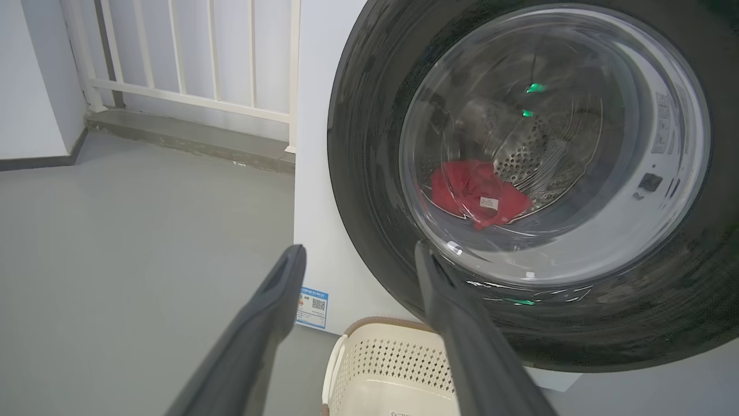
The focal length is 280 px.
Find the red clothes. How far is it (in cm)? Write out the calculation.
Pixel: (480, 193)
Edge pixels: (457, 215), (496, 174)
Size in pixels = √((496 - 457)² + (215 - 174)²) = 57 px
Physical size ≈ 9.4 cm
Depth = focal length × physical size / size in pixels = 280 × 9.4 / 57 = 46.2 cm
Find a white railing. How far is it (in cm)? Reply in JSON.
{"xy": [179, 97], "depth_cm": 107.8}
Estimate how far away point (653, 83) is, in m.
0.296
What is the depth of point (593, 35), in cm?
28.7
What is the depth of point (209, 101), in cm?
106.9
